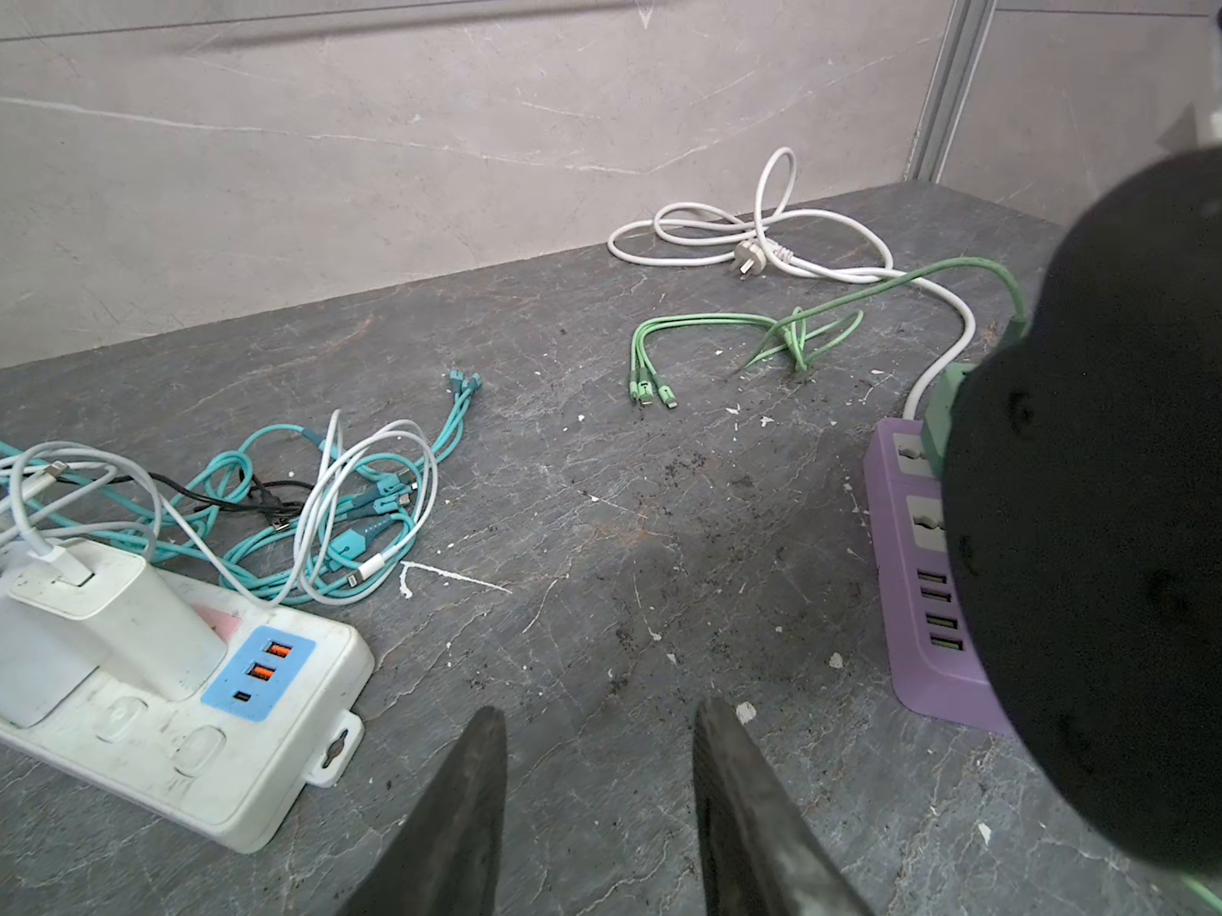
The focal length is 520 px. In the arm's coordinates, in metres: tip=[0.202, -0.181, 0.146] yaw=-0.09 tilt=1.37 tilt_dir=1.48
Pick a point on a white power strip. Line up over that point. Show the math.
White power strip: at (178, 749)
Where the gripper would land: below the picture
Offset right in the picture ≈ -0.163 m
Offset up in the picture ≈ 0.049 m
Picture right, in the arm's axes = (cos(yaw), sin(yaw)) = (cos(-0.09), sin(-0.09)) = (0.996, -0.090)
Picture up, in the arm's axes = (-sin(yaw), cos(yaw)) = (0.090, 0.996)
Move = offset right × picture right + offset up × picture up = -0.163 × (0.996, -0.090) + 0.049 × (0.090, 0.996) = (-0.158, 0.063) m
Goal = tip + move = (0.202, -0.181) + (-0.158, 0.063) = (0.044, -0.118) m
Distance to move = √((-0.158)² + 0.063²) = 0.170 m
Lined up to begin with (within 0.02 m)? 0.170 ≥ 0.02, so no
